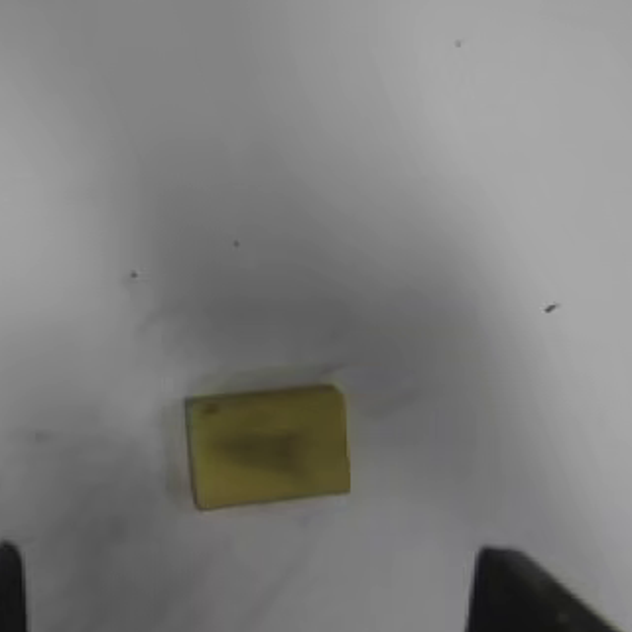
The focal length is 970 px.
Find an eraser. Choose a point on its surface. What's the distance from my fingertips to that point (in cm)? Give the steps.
Where the fingertips would meet: pixel (243, 611), depth ≈ 12.0 cm
Eraser: pixel (268, 447), depth ≈ 19.2 cm
Ahead = object depth − fingertip depth = 19.2 − 12.0 = 7.2 cm
Right of the fingertips ≈ 0.6 cm
Down from the fingertips ≈ -1.3 cm
Straight-line distance = √(ahead² + right² + down²) = √(7.2² + 0.6² + (-1.3)²) = 7.3 cm
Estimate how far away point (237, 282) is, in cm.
19.9
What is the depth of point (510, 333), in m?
0.210
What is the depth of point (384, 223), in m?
0.202
